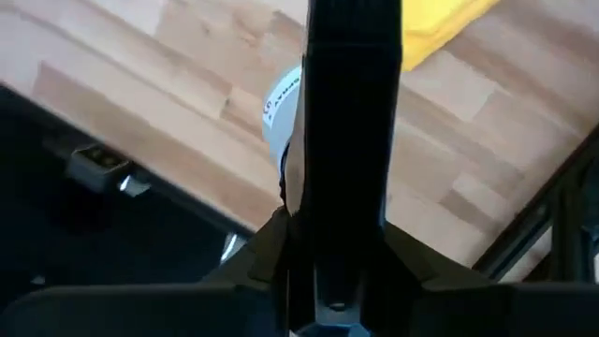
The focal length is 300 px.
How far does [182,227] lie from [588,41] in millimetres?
462

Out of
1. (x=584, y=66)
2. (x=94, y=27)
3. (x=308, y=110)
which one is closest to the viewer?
(x=308, y=110)

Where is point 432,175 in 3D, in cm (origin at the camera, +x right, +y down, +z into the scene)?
(14.3, 0.6, 32.1)

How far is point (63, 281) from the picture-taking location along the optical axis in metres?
0.427

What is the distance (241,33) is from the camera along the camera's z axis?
31.3 centimetres

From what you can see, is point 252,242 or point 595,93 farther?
point 595,93

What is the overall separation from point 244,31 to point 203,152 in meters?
0.140

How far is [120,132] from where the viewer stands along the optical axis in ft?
1.184

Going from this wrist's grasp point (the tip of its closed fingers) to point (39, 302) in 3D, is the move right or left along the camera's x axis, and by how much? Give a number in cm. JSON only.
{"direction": "left", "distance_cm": 3.9}

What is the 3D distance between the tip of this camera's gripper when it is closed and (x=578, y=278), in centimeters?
25.2

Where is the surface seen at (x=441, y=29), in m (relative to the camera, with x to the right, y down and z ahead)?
(0.136, -0.134, 0.286)

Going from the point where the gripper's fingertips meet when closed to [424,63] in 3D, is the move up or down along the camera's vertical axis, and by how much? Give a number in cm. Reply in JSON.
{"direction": "up", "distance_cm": 12.3}

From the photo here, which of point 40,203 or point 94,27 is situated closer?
point 94,27

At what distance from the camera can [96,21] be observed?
12.99 inches

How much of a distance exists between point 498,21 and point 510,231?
21.1 centimetres

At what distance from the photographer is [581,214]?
0.264m

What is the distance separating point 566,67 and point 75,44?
1.668ft

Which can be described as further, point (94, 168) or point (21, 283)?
point (21, 283)

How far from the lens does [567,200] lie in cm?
27.7

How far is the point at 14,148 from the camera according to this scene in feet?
1.253

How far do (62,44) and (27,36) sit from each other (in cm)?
4.3

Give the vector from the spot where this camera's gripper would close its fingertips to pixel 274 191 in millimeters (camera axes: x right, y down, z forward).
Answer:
(-38, 6, 243)

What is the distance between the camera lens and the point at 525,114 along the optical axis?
0.963ft

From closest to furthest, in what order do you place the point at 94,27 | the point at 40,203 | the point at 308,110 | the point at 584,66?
the point at 308,110
the point at 584,66
the point at 94,27
the point at 40,203

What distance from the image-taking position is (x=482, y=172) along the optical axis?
0.313m

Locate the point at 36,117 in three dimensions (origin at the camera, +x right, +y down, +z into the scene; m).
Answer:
(-0.323, -0.065, 0.369)

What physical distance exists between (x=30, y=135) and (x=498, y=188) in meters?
0.552
